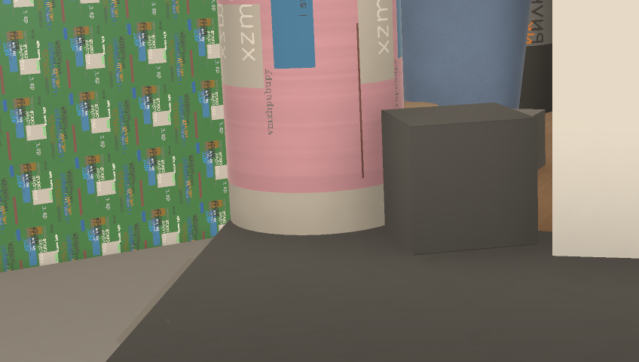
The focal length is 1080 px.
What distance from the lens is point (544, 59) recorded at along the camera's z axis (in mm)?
624

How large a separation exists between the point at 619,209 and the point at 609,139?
0.022 meters

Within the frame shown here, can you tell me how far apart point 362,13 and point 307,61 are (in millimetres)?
25

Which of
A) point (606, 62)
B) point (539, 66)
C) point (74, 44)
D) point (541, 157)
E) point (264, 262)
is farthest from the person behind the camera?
point (74, 44)

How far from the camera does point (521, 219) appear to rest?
1.135ft

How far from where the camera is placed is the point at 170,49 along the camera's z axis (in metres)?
3.979

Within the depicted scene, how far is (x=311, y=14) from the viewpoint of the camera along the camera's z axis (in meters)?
0.358

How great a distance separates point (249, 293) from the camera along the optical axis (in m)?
0.311

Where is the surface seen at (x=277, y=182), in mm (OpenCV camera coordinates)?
(-14, 1, 373)

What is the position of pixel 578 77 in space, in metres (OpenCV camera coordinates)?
(0.078, -0.031, 0.323)

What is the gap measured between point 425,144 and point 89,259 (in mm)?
3719

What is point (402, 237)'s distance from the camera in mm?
357

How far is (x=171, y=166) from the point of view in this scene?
13.298ft

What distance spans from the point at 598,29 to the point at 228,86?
13.1 centimetres

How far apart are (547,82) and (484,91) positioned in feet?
0.398

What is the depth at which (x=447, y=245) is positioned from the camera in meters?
0.343

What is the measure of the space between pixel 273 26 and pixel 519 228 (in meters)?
0.105

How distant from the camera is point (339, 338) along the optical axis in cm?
27.1

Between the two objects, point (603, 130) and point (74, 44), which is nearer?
point (603, 130)

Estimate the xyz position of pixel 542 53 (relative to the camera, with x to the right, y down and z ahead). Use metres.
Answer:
(0.129, -0.073, 0.623)

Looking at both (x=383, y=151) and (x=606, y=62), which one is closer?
(x=606, y=62)

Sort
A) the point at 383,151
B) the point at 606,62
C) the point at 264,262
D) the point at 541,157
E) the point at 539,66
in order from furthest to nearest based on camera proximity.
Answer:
1. the point at 539,66
2. the point at 541,157
3. the point at 383,151
4. the point at 264,262
5. the point at 606,62
